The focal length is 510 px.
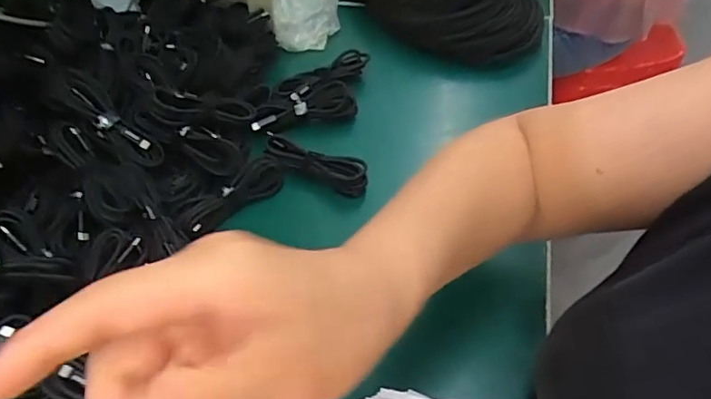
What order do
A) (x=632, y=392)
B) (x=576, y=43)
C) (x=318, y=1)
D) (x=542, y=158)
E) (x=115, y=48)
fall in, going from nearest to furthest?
1. (x=632, y=392)
2. (x=542, y=158)
3. (x=115, y=48)
4. (x=318, y=1)
5. (x=576, y=43)

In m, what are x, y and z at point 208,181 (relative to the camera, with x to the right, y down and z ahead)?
(-0.137, -0.016, 0.462)

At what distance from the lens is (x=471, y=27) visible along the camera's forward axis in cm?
58.3

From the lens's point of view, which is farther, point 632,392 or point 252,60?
point 252,60

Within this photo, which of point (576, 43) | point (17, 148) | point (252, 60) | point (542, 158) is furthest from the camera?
point (576, 43)

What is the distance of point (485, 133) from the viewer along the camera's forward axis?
13.11 inches

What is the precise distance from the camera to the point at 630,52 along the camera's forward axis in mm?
1111

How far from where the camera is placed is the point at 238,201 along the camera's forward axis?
46.8 centimetres

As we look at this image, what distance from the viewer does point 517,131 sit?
0.32 metres

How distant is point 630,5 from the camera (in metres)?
0.94

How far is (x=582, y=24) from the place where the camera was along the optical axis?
97.4cm

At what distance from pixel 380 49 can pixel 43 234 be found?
1.265 feet

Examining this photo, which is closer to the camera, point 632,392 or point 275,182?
point 632,392

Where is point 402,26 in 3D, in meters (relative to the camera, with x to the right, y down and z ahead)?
(0.051, -0.192, 0.578)

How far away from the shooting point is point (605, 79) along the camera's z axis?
3.715 ft

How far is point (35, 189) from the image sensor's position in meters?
0.42

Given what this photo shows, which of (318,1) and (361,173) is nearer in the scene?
(361,173)

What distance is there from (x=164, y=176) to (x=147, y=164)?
19mm

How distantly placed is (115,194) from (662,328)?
0.40 metres

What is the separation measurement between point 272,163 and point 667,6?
889mm

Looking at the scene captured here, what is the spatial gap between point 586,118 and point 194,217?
31.8 cm

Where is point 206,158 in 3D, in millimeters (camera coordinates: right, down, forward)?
(-140, -38, 466)

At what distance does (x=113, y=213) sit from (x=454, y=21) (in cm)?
41.4
